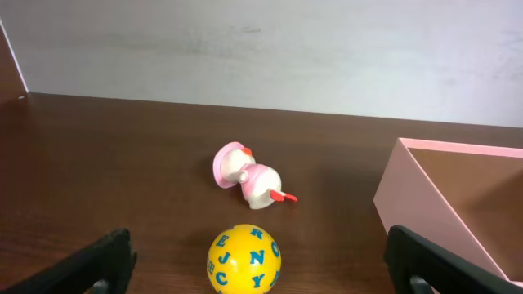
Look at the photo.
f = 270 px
A scanner reads this picture one horizontal line at a time, beginning with the bottom line. Which of the pink toy located at 237,170 or the yellow ball located at 243,258 does it reach first?

the yellow ball

Rejecting the object shown higher in the frame, which of the yellow ball located at 243,258 or the pink toy located at 237,170 would be chosen?

the yellow ball

